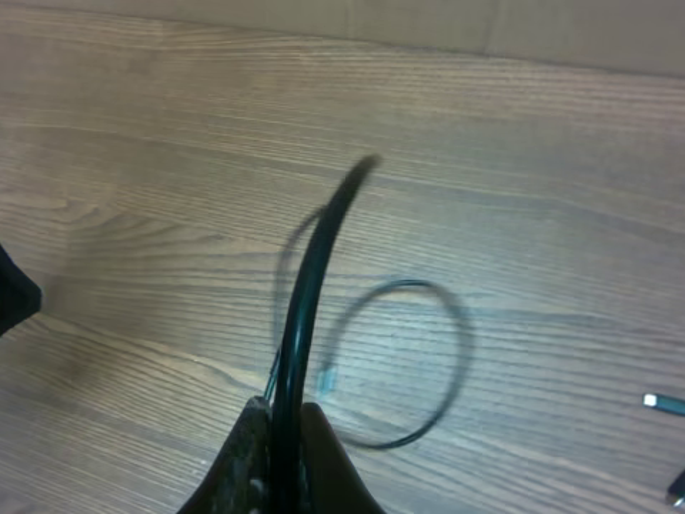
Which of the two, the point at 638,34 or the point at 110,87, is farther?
the point at 110,87

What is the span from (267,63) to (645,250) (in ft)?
1.371

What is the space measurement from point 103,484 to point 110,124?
37.7 cm

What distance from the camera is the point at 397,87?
0.497 m

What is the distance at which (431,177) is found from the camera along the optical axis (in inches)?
18.19

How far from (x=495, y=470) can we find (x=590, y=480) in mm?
69

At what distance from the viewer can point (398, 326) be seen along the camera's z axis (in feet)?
1.377

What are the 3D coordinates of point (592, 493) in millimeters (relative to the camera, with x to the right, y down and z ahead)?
(190, 181, 373)

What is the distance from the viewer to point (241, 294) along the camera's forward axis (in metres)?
0.436

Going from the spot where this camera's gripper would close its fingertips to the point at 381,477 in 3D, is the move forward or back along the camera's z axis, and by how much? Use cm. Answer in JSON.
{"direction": "forward", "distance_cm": 28.8}

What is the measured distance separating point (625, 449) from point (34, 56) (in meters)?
0.750

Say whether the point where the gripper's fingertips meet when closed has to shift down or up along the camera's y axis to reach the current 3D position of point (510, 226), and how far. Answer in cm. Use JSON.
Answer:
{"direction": "up", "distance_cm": 6.3}

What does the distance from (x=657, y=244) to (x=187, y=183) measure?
1.459 ft

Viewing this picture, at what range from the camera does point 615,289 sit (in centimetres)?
42.0

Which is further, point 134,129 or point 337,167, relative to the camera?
point 134,129

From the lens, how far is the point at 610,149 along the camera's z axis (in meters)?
0.460

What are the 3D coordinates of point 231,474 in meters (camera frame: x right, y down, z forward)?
(-0.015, 0.030, 0.062)

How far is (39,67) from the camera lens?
0.540 meters

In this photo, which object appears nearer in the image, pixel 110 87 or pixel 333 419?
pixel 333 419

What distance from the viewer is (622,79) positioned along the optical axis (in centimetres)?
48.1

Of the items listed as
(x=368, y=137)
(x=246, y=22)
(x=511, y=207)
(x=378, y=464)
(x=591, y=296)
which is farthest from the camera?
(x=246, y=22)

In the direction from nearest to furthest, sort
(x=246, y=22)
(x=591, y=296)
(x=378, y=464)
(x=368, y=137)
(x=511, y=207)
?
(x=378, y=464)
(x=591, y=296)
(x=511, y=207)
(x=368, y=137)
(x=246, y=22)

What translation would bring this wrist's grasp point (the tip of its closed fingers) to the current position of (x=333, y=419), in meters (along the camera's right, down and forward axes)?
(0.001, 0.104, 0.303)

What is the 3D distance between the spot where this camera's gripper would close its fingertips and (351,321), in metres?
0.330

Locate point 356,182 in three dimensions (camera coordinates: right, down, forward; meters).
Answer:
(0.012, -0.073, 0.455)

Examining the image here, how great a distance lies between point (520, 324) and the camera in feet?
1.360

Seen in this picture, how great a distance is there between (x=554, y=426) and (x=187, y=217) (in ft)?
1.249
